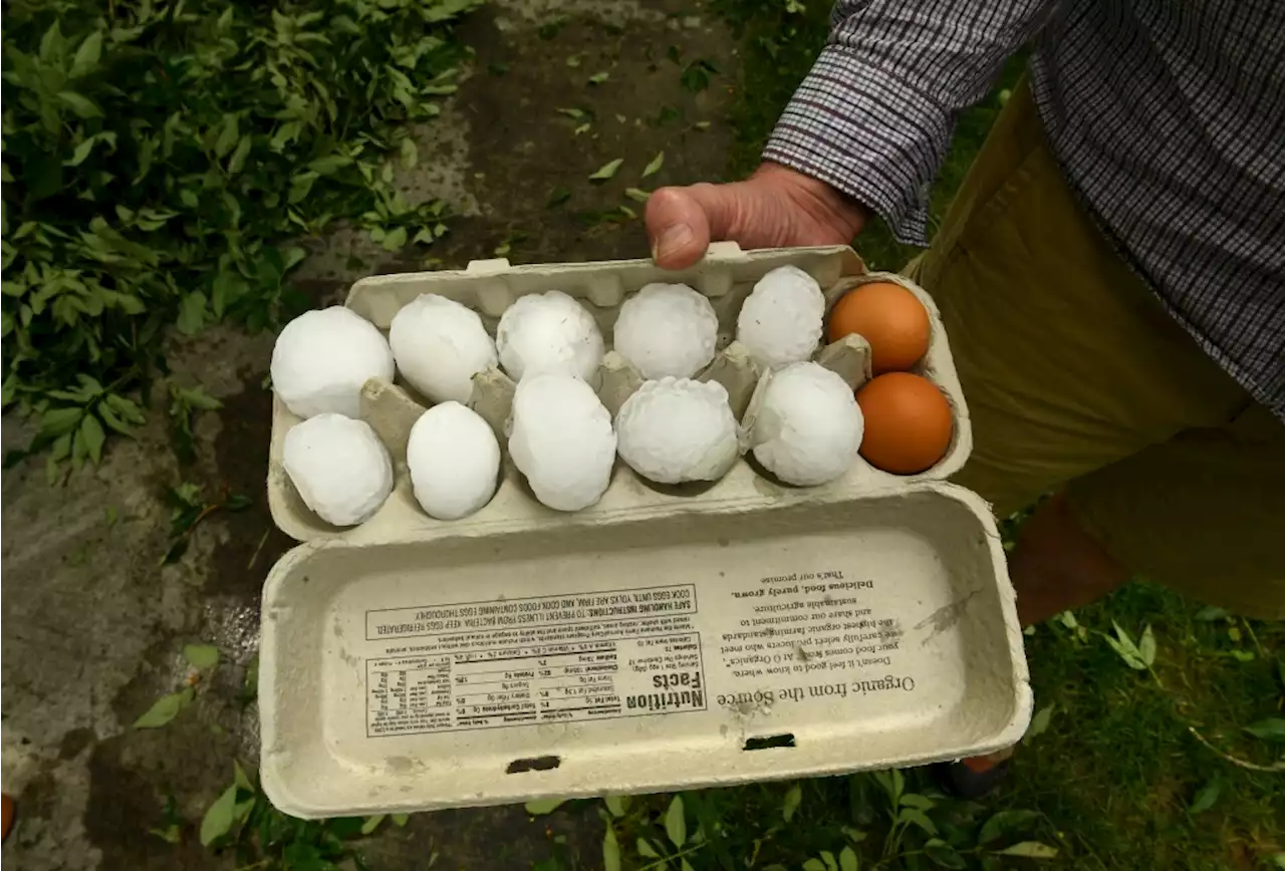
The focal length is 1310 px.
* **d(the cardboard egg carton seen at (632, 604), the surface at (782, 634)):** 6.4 cm
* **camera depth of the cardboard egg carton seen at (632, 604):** 55.1 cm
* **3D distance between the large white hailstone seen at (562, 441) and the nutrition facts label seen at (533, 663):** 10.4 cm
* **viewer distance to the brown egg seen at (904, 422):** 52.2 cm
